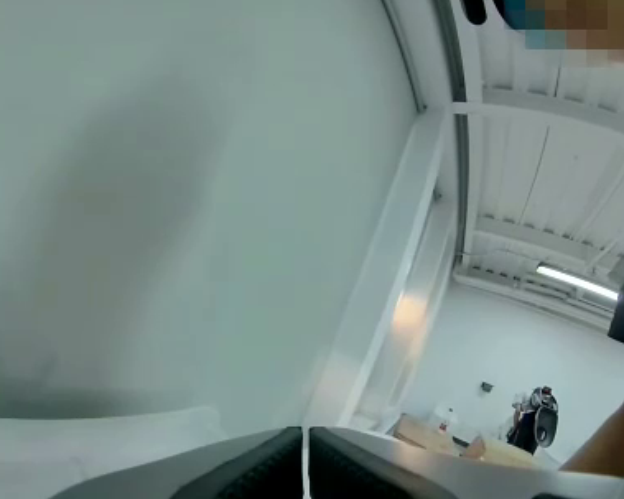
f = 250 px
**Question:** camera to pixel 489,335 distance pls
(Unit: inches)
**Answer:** 136.9

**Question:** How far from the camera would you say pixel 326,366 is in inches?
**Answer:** 43.8

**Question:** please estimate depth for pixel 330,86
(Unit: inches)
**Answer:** 30.2

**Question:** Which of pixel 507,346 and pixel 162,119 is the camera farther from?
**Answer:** pixel 507,346

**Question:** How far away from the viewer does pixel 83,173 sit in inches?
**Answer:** 11.6

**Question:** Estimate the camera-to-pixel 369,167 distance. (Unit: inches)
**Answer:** 43.4

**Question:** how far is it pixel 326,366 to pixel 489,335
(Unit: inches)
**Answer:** 149.6

